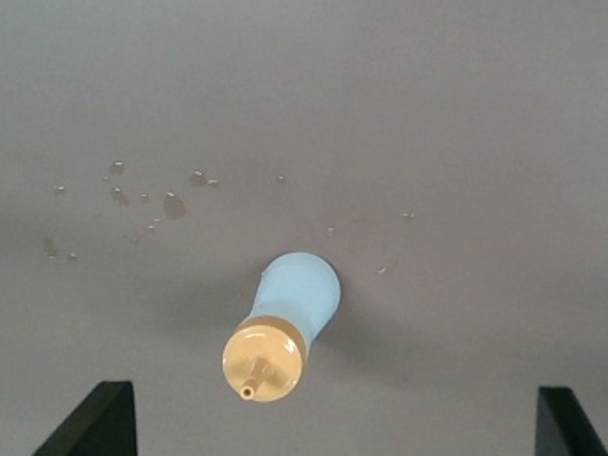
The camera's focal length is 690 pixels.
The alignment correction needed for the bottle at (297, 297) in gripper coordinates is 5.3cm left and 9.1cm down.
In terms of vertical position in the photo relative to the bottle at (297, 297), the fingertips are further down.
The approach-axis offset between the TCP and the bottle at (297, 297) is 34.5cm.
